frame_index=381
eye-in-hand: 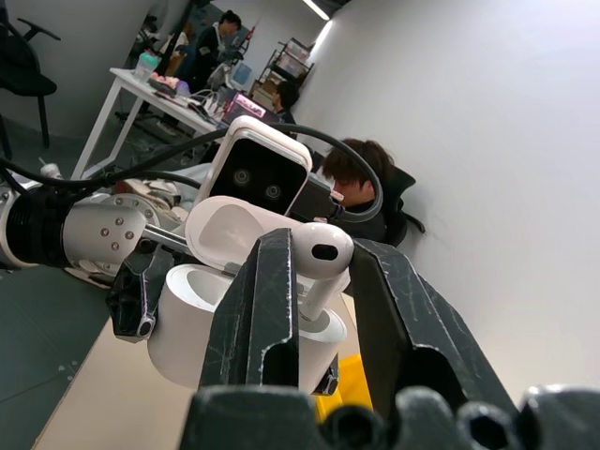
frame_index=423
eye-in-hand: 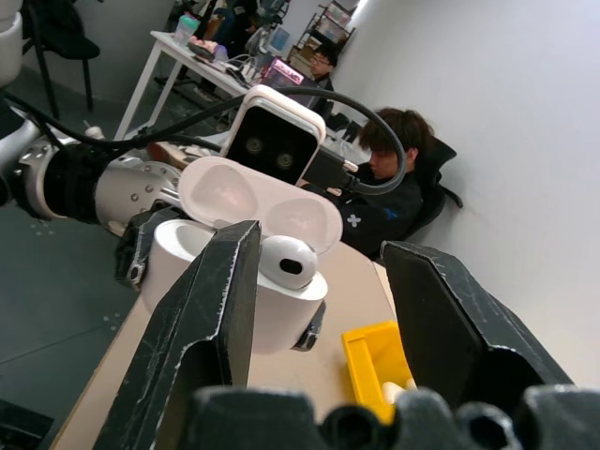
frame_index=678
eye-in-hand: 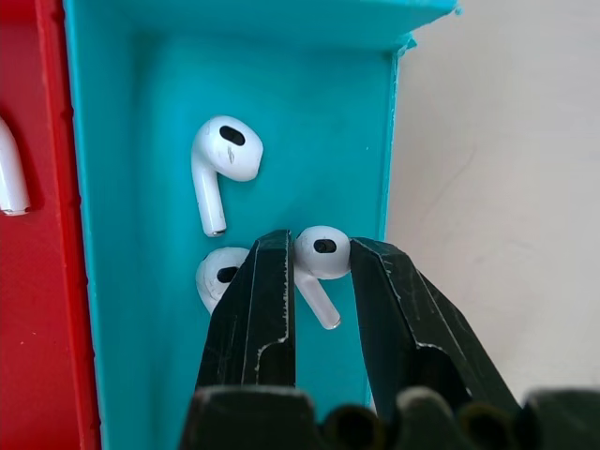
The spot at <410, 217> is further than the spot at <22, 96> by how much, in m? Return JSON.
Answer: {"result_m": 0.023}
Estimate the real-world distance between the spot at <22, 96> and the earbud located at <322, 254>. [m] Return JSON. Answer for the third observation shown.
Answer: {"result_m": 0.086}
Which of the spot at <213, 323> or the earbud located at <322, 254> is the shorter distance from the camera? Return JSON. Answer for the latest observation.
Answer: {"result": "spot at <213, 323>"}
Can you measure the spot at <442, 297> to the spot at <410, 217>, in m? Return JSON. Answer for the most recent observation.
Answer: {"result_m": 0.050}
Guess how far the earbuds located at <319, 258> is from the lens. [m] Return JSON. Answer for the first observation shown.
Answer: {"result_m": 0.098}
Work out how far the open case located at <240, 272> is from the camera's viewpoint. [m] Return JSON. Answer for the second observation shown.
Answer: {"result_m": 0.071}
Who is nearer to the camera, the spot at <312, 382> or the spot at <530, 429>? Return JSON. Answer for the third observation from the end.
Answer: {"result": "spot at <530, 429>"}
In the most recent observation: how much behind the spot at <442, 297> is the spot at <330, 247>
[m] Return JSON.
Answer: {"result_m": 0.034}
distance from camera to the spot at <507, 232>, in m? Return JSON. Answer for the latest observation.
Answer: {"result_m": 0.121}
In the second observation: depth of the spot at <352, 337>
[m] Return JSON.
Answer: {"result_m": 0.418}
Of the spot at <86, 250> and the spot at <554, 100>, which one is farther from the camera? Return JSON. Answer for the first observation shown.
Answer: {"result": "spot at <554, 100>"}
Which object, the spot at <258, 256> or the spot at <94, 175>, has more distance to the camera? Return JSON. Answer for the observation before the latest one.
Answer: {"result": "spot at <94, 175>"}
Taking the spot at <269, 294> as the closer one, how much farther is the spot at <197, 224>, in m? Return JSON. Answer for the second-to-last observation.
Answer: {"result_m": 0.026}
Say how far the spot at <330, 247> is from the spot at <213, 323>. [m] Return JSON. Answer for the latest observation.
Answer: {"result_m": 0.047}
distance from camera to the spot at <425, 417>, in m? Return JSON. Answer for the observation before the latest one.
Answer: {"result_m": 0.054}
